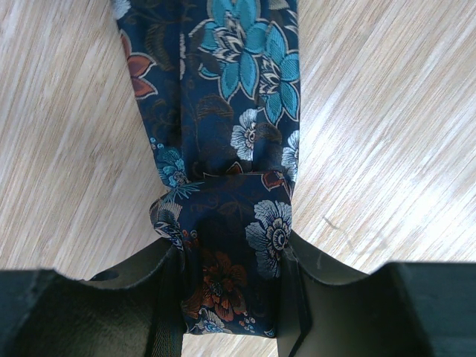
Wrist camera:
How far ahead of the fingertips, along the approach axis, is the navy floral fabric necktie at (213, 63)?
3.1 centimeters in the pointing direction.

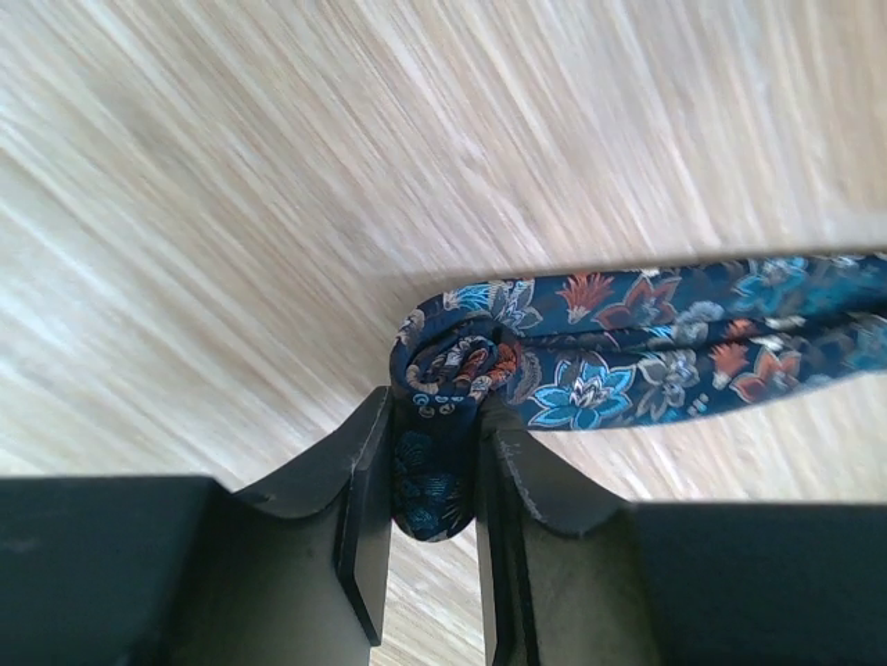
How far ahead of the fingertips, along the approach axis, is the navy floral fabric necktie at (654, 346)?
4.1 centimeters in the pointing direction.

